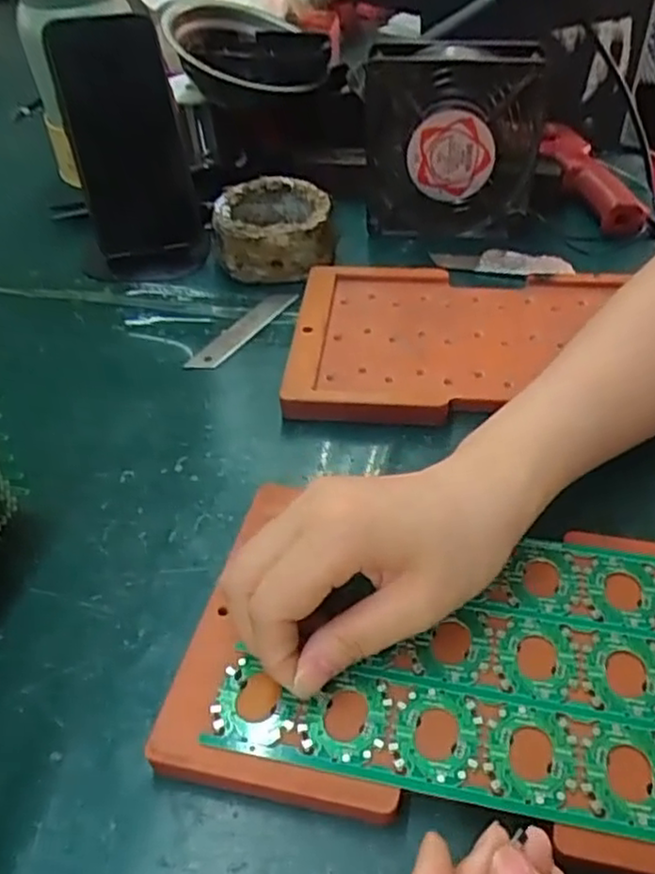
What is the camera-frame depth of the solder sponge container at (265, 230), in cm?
49.6
